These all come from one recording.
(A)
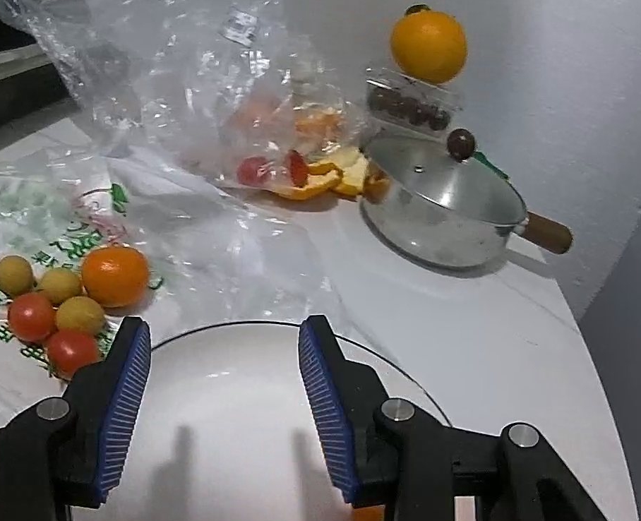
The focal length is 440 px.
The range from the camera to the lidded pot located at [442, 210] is 34 centimeters.
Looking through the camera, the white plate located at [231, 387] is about 21 centimeters away.
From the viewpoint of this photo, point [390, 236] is 38 centimeters away.
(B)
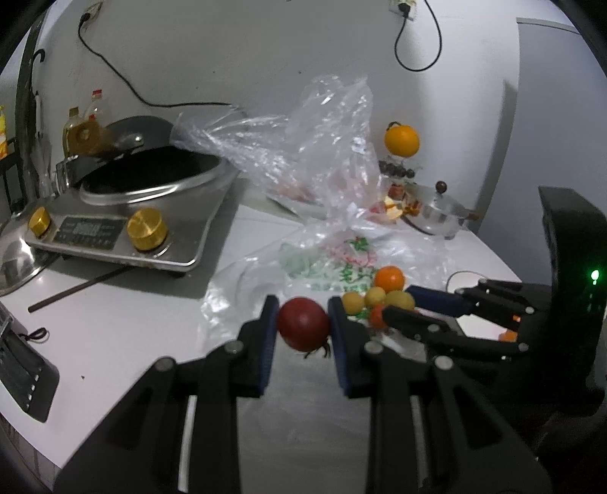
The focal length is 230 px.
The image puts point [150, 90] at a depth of 43 centimeters.
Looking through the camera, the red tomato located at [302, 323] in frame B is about 10 centimeters away.
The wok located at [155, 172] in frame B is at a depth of 28 centimeters.
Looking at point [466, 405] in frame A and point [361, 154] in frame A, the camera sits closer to point [466, 405] in frame A.
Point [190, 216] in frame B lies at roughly 22 centimeters from the camera.
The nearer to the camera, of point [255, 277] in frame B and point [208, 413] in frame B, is point [208, 413] in frame B.
